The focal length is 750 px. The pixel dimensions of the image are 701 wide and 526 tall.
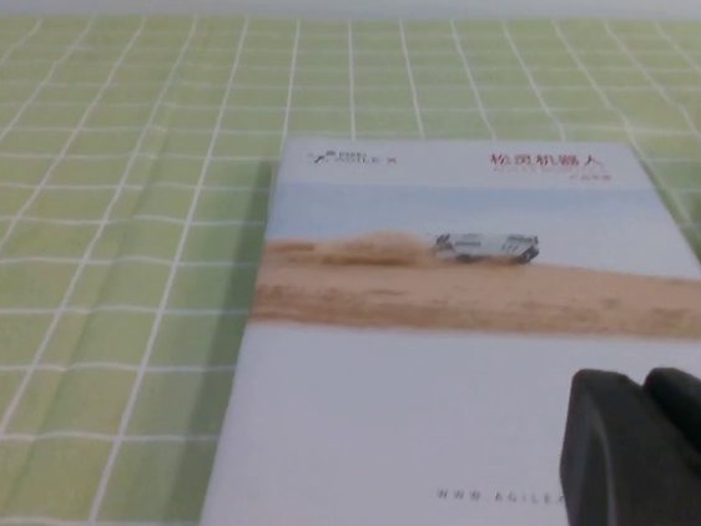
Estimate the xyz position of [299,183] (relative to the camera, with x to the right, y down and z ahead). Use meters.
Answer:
(-0.029, -0.045, 0.426)

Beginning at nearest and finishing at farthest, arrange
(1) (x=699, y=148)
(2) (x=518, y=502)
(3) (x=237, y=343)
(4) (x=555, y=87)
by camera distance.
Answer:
(2) (x=518, y=502), (3) (x=237, y=343), (1) (x=699, y=148), (4) (x=555, y=87)

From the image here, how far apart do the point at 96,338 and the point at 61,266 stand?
0.067 meters

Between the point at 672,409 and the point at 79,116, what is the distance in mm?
527

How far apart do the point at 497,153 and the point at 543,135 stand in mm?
79

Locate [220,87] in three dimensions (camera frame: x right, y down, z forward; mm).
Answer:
(-103, -138, 595)

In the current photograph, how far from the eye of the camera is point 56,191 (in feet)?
1.517

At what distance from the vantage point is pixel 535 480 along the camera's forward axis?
26.4cm

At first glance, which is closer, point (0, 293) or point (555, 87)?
point (0, 293)

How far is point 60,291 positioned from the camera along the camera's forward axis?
1.249ft

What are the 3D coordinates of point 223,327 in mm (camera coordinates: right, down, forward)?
(-60, 31, 358)

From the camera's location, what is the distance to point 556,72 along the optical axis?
625 millimetres

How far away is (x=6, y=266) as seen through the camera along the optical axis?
1.306 ft

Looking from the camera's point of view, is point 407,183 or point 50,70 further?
point 50,70

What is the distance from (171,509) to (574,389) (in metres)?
0.202

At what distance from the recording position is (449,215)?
1.319ft

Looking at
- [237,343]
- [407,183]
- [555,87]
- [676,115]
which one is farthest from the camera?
[555,87]

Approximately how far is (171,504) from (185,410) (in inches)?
1.83

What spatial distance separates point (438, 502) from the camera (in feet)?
0.838

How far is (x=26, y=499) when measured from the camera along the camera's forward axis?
0.278 m

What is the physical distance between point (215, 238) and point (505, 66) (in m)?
0.335

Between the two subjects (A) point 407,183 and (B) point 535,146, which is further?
(B) point 535,146

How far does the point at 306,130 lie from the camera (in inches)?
21.04
